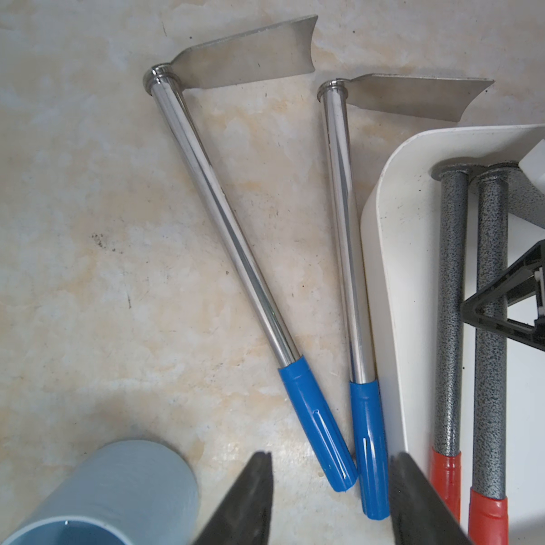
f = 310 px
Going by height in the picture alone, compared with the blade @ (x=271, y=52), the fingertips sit lower.
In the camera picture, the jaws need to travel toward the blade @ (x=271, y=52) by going up.
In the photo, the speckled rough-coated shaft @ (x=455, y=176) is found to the right of the gripper.
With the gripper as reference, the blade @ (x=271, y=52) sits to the left.
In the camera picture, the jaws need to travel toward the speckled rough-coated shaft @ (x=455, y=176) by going up.
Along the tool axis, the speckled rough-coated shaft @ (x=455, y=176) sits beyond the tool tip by 18.7 centimetres.
